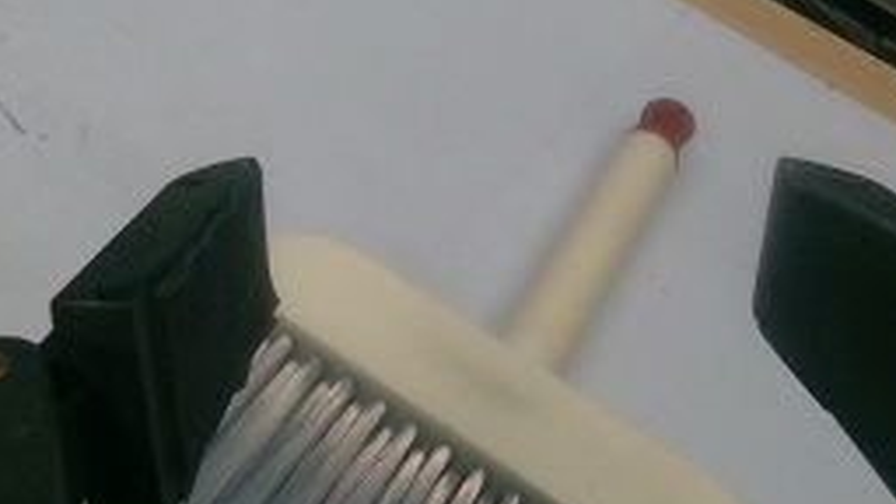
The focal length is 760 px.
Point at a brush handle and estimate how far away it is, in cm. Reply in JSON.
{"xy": [565, 295], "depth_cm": 24.5}
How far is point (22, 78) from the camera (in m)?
0.254
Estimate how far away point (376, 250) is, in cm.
24.2
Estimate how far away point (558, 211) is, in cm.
27.4
